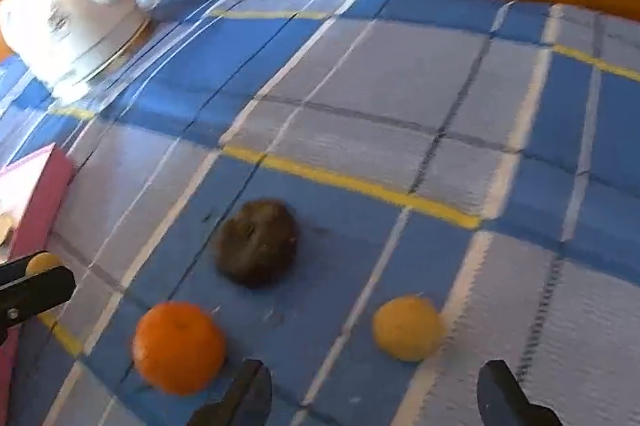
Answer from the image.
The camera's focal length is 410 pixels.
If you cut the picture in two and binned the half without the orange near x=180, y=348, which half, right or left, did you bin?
Right.

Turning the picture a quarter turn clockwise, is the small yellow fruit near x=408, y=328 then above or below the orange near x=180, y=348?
Below.

